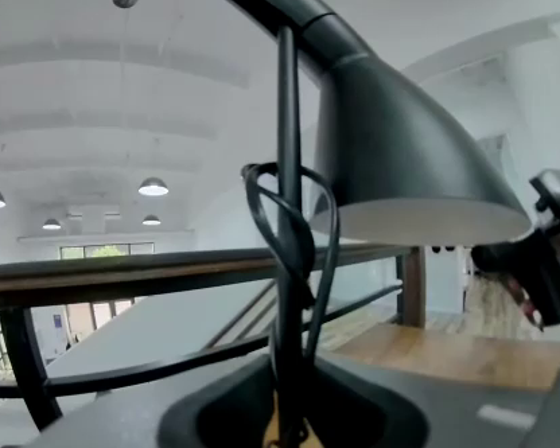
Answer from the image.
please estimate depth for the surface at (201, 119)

Around 3.64 meters

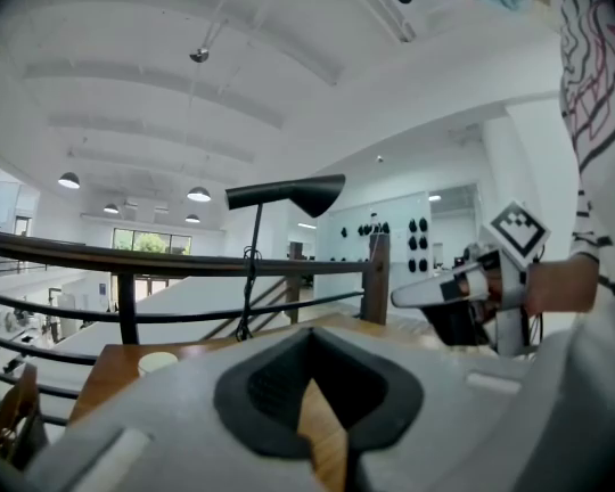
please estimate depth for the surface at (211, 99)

Around 2.25 meters

